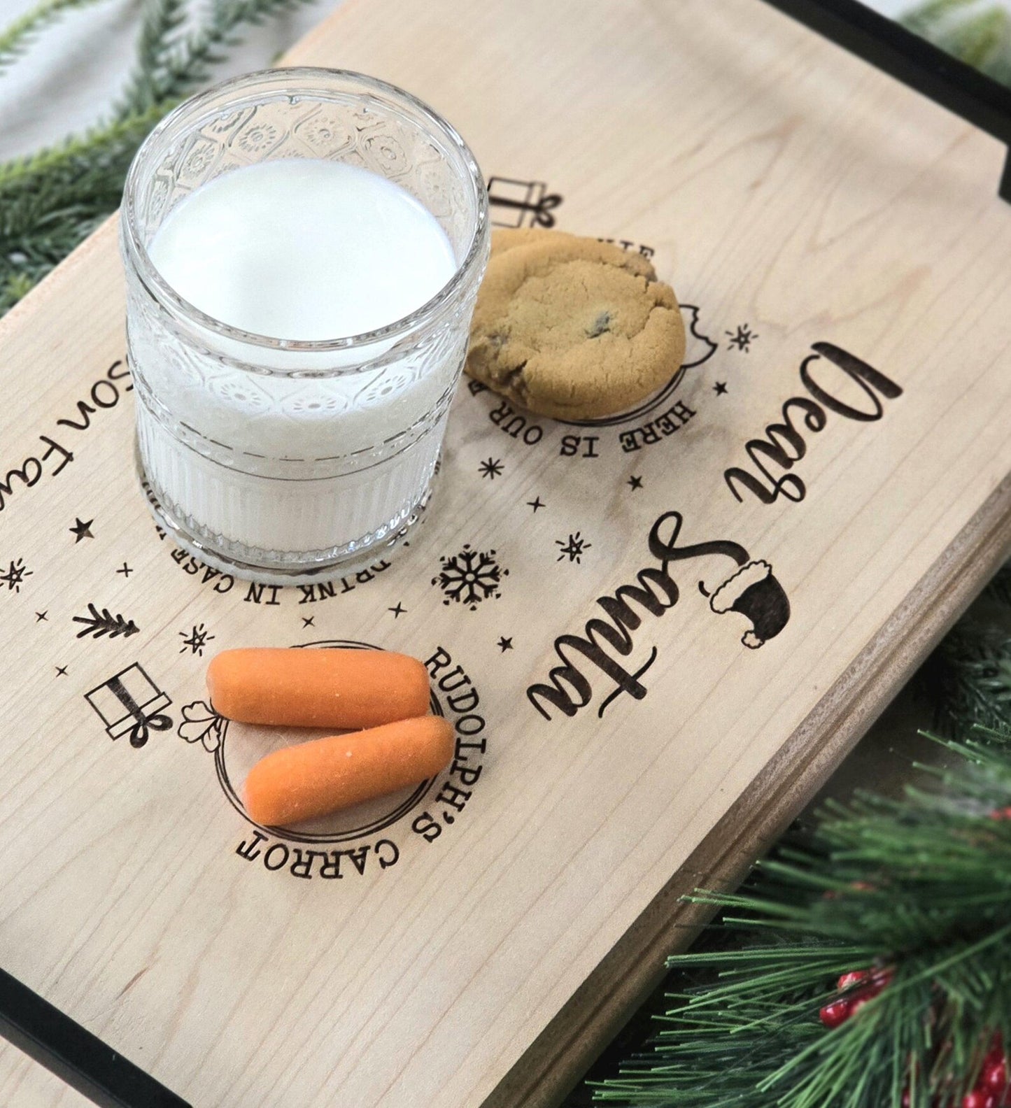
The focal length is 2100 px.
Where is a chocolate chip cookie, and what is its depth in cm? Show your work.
Pixel: (573, 326)
Edge pixels: (478, 299), (682, 354)
Size in pixels = sqrt((682 - 478)^2 + (354 - 299)^2) = 211 px
Actual size ≈ 5.2 cm
Depth = focal length * actual size / size in pixels = 2100 * 5.2 / 211 = 51.8 cm
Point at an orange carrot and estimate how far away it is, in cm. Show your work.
Pixel: (318, 687)
Edge pixels: (208, 685), (427, 690)
Size in pixels = sqrt((427 - 208)^2 + (690 - 685)^2) = 219 px
Actual size ≈ 5.0 cm
Depth = focal length * actual size / size in pixels = 2100 * 5.0 / 219 = 47.9 cm
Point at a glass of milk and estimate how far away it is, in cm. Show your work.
Pixel: (297, 317)
Edge pixels: (271, 578), (320, 68)
Size in pixels = sqrt((320 - 271)^2 + (578 - 68)^2) = 512 px
Actual size ≈ 11.3 cm
Depth = focal length * actual size / size in pixels = 2100 * 11.3 / 512 = 46.3 cm
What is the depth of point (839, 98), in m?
0.575
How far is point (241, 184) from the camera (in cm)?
46.5
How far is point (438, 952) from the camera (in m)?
0.464
